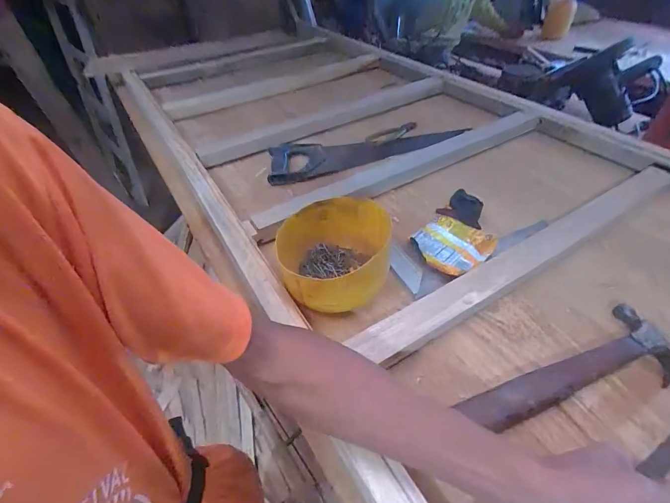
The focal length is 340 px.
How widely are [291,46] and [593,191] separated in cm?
120.2

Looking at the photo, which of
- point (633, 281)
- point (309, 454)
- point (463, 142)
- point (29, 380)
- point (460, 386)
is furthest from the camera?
point (309, 454)

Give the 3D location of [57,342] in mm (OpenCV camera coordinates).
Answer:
(-158, 52, 193)

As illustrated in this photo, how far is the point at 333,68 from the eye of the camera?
1105 millimetres

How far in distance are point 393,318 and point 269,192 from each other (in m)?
0.397

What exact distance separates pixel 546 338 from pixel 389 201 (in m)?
0.338

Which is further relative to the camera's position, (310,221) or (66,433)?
(310,221)

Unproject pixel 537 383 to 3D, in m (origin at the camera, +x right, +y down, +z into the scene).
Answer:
(0.229, 0.150, 0.384)

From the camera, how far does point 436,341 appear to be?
0.451 m

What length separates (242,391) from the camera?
143.5 centimetres

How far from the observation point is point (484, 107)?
2.893 ft

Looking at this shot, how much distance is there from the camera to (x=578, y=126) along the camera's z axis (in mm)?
768

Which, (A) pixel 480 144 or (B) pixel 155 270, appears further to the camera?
(A) pixel 480 144

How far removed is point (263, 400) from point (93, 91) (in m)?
1.841

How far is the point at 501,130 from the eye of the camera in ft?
2.439

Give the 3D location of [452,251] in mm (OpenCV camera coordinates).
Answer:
(184, 0, 533)

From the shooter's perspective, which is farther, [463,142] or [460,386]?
[463,142]

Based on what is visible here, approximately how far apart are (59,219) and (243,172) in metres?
0.598

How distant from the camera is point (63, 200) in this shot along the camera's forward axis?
0.188m

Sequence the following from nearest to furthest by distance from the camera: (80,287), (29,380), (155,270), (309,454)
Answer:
(29,380)
(80,287)
(155,270)
(309,454)

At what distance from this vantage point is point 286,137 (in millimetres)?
841

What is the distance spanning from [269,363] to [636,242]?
60.6 cm

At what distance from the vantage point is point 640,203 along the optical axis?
608mm
